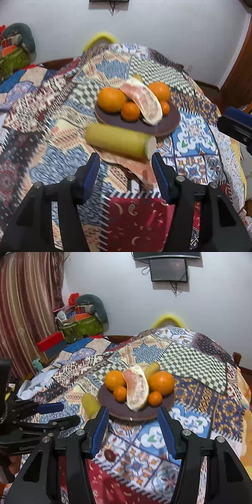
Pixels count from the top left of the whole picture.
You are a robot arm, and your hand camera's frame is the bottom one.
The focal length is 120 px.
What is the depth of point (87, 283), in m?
1.26
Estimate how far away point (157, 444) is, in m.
0.20
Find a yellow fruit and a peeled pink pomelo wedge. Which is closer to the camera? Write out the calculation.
Yellow fruit: pixel (152, 369), depth: about 33.6 cm
Peeled pink pomelo wedge: pixel (136, 388), depth: about 27.1 cm
Compare the depths: 27.1 < 33.6
Answer: peeled pink pomelo wedge
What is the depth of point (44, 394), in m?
0.35
